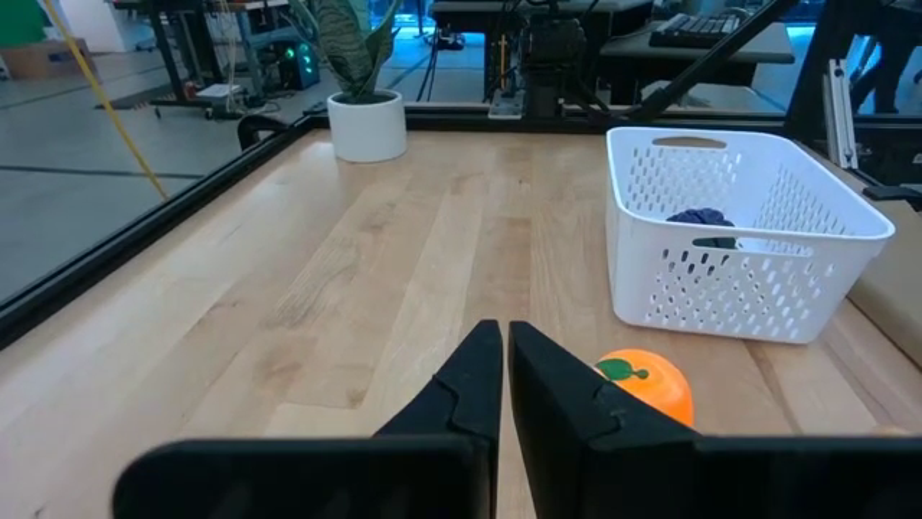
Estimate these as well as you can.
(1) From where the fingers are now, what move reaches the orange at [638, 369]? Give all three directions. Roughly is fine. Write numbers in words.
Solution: Three inches right, three inches down, four inches forward.
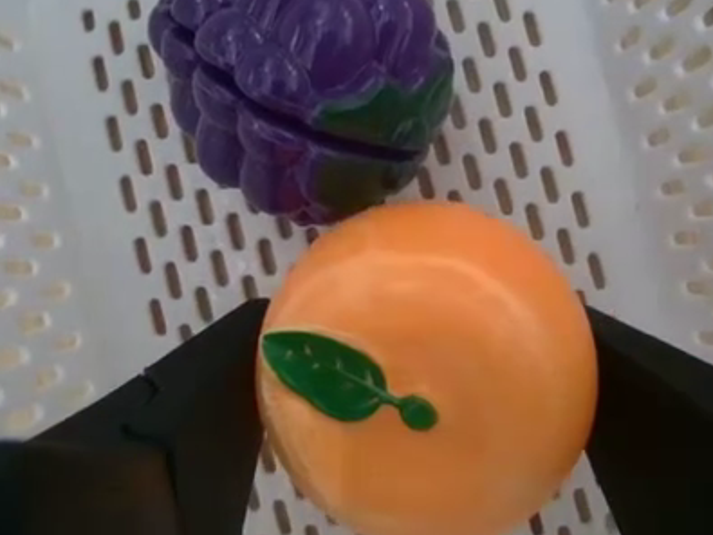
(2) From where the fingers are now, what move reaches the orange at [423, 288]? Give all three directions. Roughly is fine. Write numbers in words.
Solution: Zero inches left, one inch up, one inch back.
